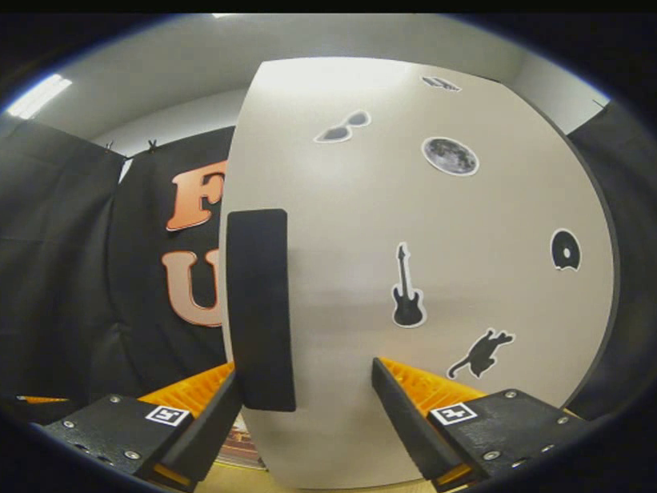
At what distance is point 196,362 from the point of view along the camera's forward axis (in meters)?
0.802

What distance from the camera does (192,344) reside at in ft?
2.617

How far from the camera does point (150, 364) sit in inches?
28.34

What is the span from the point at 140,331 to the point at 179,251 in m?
0.451

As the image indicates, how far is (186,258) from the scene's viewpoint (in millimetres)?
797

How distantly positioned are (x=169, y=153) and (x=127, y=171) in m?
0.216

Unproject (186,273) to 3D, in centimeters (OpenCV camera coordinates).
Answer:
(-53.5, 9.9, 79.5)

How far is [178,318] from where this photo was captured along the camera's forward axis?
782 millimetres

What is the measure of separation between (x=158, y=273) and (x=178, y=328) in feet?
0.882

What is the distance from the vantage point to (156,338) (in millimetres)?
748

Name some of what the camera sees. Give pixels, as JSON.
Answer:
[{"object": "cabinet door", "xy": [421, 290]}, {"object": "dark vertical handle", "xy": [261, 310]}]

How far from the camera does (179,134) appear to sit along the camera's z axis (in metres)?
0.831

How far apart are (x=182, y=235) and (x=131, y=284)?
33.2 cm

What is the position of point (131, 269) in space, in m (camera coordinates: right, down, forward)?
(-0.784, 0.070, 0.718)

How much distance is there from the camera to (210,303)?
819mm
